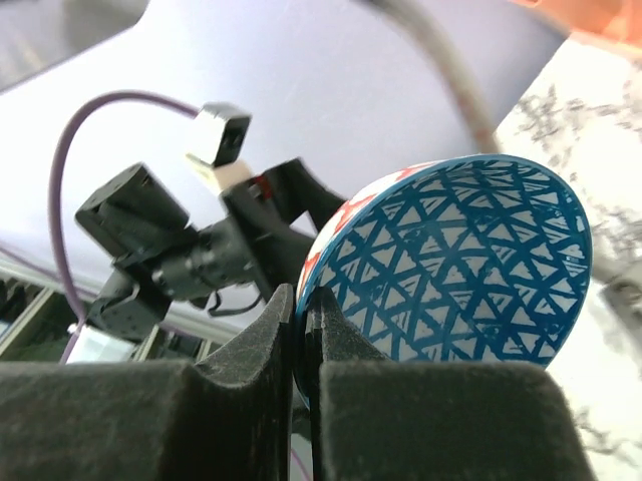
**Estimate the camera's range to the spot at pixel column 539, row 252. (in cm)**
~17.5 centimeters

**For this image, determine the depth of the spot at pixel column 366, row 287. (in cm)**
~18.0 centimeters

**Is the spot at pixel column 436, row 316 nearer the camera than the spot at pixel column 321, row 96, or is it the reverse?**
the spot at pixel column 436, row 316

